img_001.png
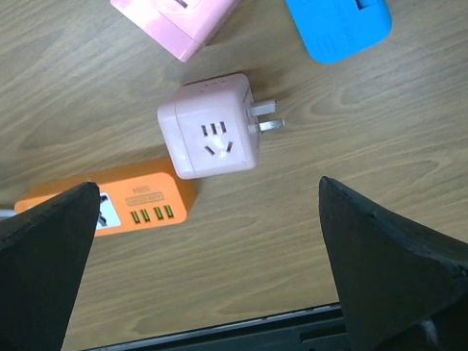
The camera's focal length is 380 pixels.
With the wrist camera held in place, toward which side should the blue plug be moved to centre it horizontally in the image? left
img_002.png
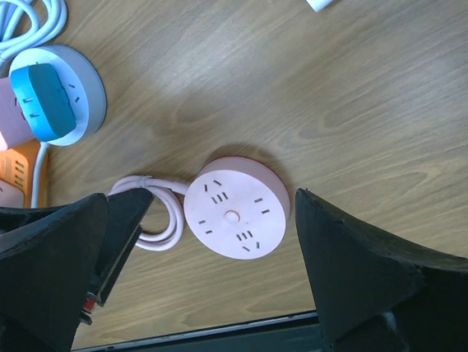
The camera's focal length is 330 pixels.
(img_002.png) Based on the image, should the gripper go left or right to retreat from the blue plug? right
